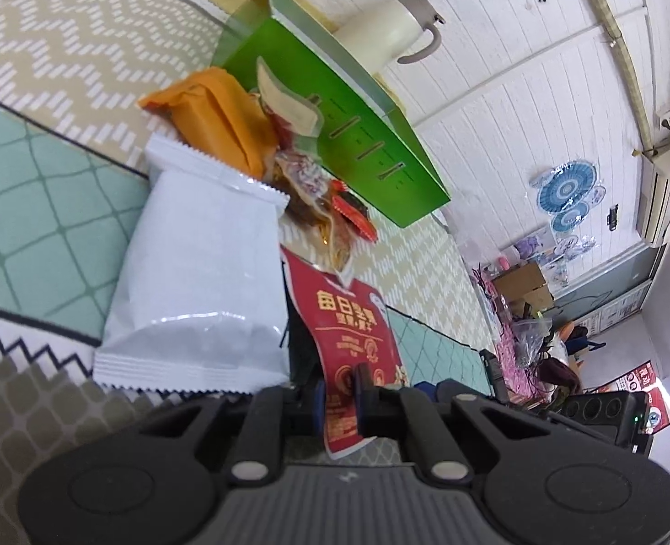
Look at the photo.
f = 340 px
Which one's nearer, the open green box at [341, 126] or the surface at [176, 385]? The surface at [176, 385]
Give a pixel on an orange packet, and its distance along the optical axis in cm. [221, 117], 16.7 centimeters
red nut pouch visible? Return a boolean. True
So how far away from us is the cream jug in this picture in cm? Approximately 55.2 centimeters
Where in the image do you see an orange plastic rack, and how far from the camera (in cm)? No orange plastic rack in this image
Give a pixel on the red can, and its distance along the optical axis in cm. Not in frame
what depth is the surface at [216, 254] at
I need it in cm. Approximately 11.8 centimeters
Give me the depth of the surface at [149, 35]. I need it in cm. Approximately 17.8 centimeters
